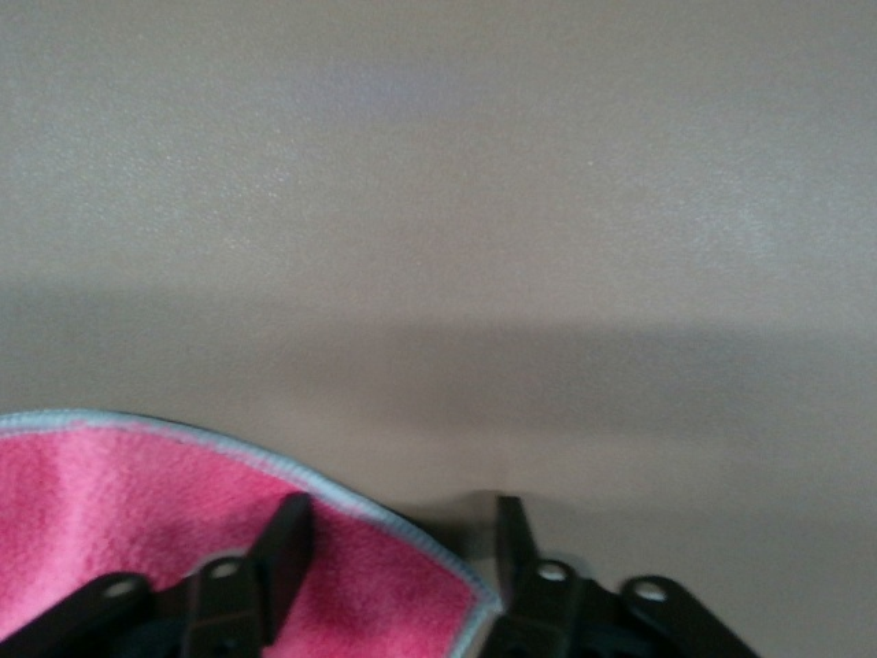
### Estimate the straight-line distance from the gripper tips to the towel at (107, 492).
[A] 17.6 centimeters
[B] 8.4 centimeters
B

